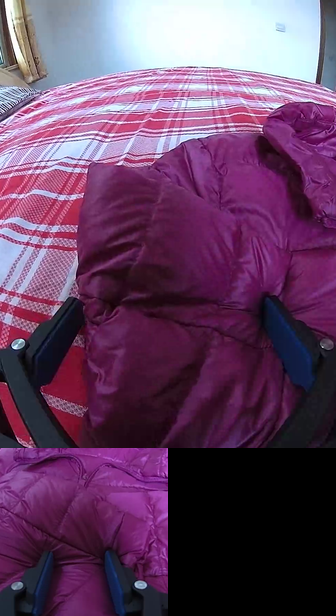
the jacket near <95, 507> range from camera: 12 centimetres
the point at <122, 548> depth value: 11 centimetres
camera range to the point at <128, 451>: 21 centimetres
lens-to-point at <51, 512> distance: 12 centimetres
3D distance between the jacket near <95, 507> and the point at <36, 493>: 5 centimetres
the point at <36, 493> camera range: 13 centimetres
